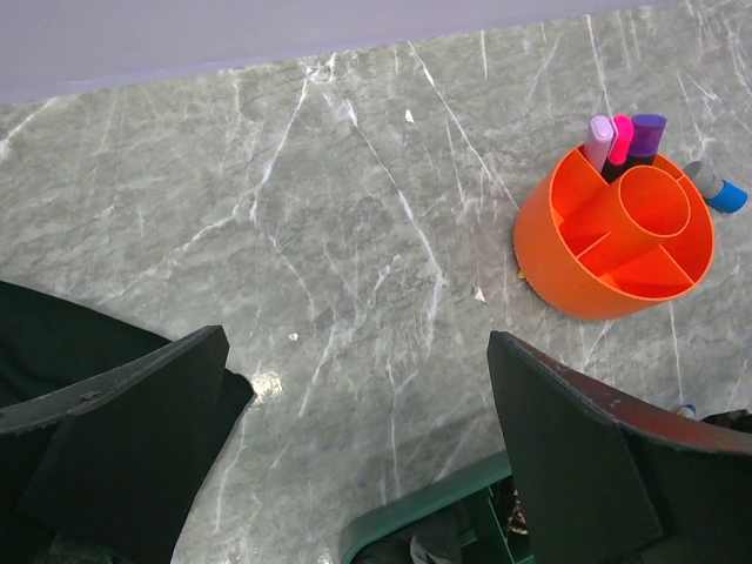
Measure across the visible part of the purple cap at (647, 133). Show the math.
Real size ≈ 3.4 cm
Edges: (645, 156), (650, 114)
Size in pixels = √((650 − 645)² + (156 − 114)²) = 42 px
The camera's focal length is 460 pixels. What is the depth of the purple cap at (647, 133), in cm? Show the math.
Distance from the camera = focal length × real size / size in pixels = 460 × 3.4 / 42 = 37.2 cm
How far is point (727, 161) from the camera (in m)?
0.54
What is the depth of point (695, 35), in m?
0.58
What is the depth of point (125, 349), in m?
0.35
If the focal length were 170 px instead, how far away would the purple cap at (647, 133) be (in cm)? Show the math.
Distance from the camera = focal length × real size / size in pixels = 170 × 3.4 / 42 = 13.8 cm
